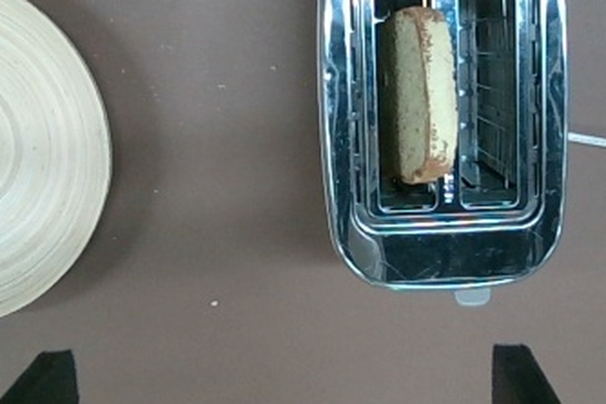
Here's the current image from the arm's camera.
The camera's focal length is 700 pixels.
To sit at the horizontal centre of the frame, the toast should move left.
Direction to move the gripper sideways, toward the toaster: right.
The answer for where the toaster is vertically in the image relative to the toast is down.
